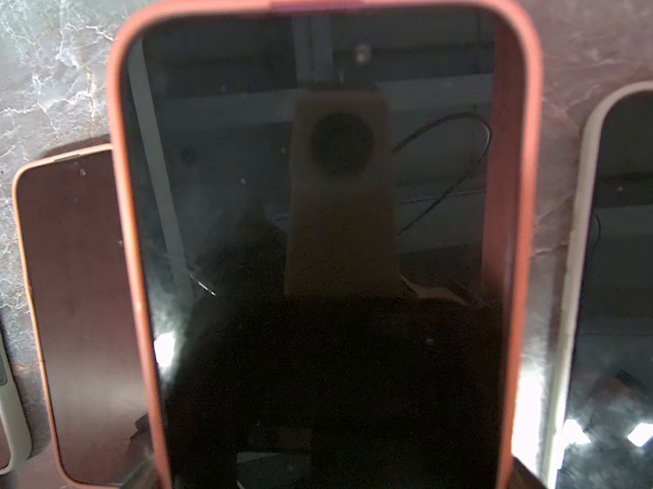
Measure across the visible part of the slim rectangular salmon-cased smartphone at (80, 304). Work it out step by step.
Actual size ≈ 15.3 cm
Edges: (59, 154), (106, 488)
Size in the image = √((106 - 59)² + (488 - 154)²) = 337 px
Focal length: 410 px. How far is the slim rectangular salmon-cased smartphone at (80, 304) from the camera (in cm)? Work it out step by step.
Depth = focal length × actual size / size in the image = 410 × 15.3 / 337 = 18.6 cm
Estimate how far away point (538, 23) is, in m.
0.14
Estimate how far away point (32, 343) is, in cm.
21.9
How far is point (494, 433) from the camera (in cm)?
7.7
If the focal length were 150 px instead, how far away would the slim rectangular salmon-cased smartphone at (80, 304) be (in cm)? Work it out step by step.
Depth = focal length × actual size / size in the image = 150 × 15.3 / 337 = 6.8 cm
